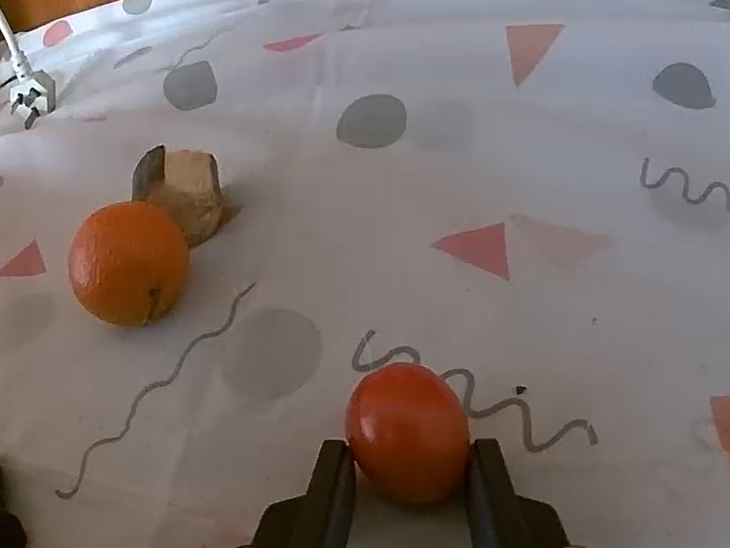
hey, in this photo is the orange at [130, 252] on the left or right side of the red tomato at [408, 433]?
Left.
Is the red tomato at [408, 433] skinnier than 14 mm? (Y/N)
N.
On the screen, to get to the orange at [130, 252], which vertical direction does the red tomato at [408, 433] need to take?
Up.
